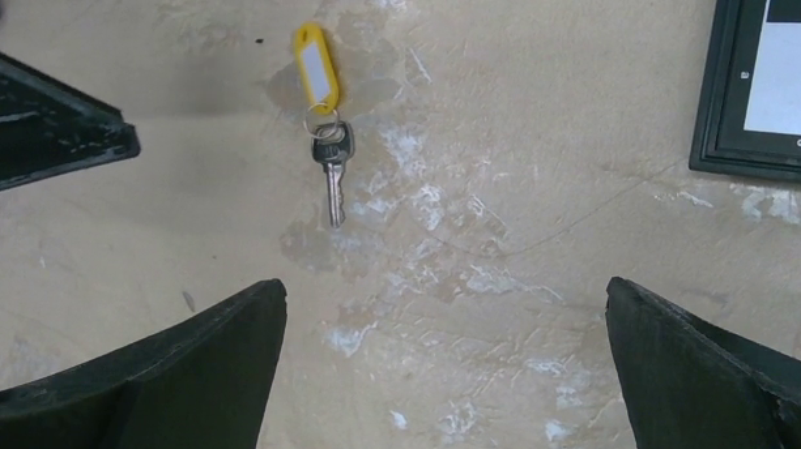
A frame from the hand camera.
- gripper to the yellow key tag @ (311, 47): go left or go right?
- Left
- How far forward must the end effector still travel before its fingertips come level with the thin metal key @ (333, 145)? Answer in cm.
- About 14.3 cm
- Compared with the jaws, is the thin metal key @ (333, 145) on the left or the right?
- Left
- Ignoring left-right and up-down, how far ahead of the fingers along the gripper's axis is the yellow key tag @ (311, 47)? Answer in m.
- About 0.178 m
